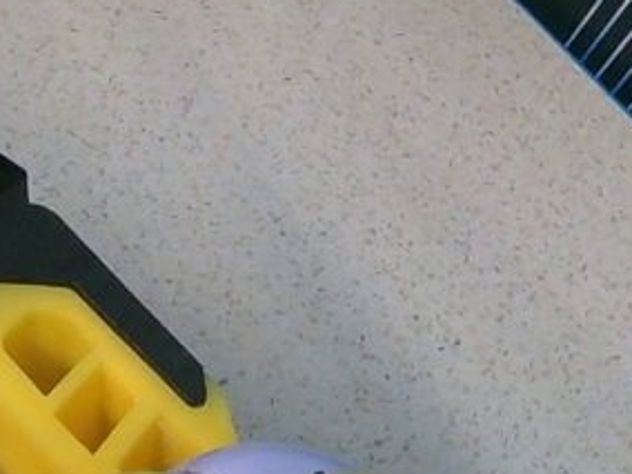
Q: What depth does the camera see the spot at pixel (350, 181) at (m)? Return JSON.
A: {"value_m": 0.56}
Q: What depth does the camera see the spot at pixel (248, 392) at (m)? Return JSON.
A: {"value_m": 0.45}
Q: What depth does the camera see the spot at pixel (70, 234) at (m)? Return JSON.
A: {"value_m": 0.13}
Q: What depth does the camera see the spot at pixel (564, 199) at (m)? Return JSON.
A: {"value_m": 0.61}
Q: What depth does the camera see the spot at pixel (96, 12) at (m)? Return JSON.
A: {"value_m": 0.57}
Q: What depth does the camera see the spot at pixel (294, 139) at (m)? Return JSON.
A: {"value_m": 0.56}
